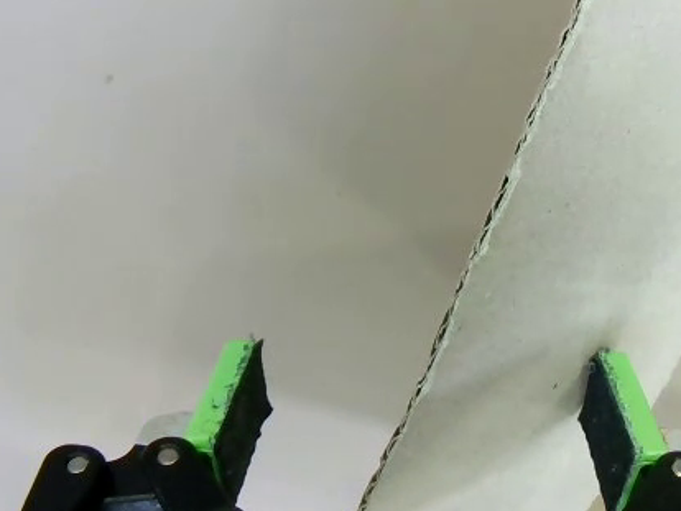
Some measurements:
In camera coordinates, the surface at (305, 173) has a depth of twenty-seven centimetres.
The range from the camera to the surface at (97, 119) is twenty-six centimetres.
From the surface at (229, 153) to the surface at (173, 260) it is six centimetres.
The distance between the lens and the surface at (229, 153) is twenty-seven centimetres.
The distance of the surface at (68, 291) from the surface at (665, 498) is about twenty-nine centimetres.
